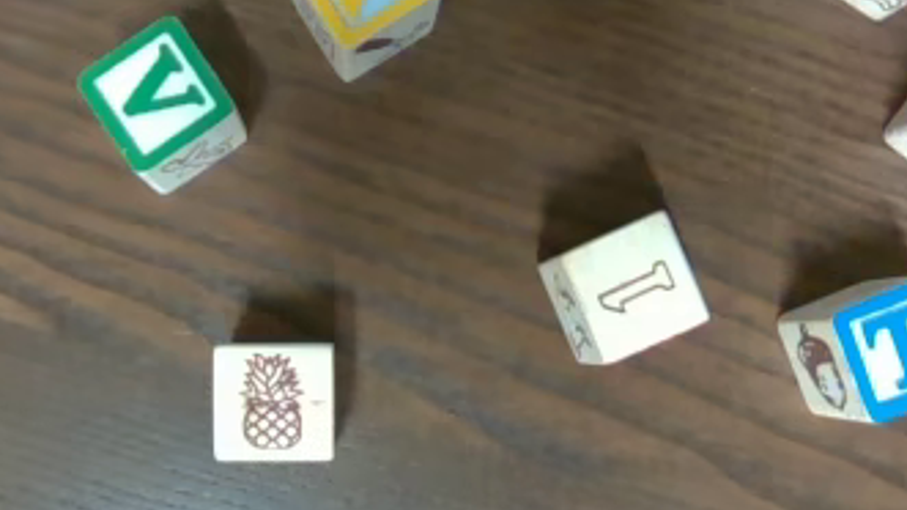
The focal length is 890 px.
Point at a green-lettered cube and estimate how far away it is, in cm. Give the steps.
Position in the image: (154, 91)
Edges: (123, 46), (205, 169)
Size in the image = sqrt((205 - 123)^2 + (169 - 46)^2) = 148 px
True size: about 3.8 cm
Depth = focal length * true size / size in the image = 890 * 3.8 / 148 = 22.9 cm
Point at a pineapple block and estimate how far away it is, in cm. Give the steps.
Position in the image: (269, 377)
Edges: (212, 403), (332, 403)
Size in the image = 332 - 212 = 120 px
True size: about 3.0 cm
Depth = focal length * true size / size in the image = 890 * 3.0 / 120 = 22.2 cm
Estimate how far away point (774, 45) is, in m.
0.252
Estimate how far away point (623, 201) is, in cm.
25.4
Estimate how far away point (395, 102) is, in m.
0.254
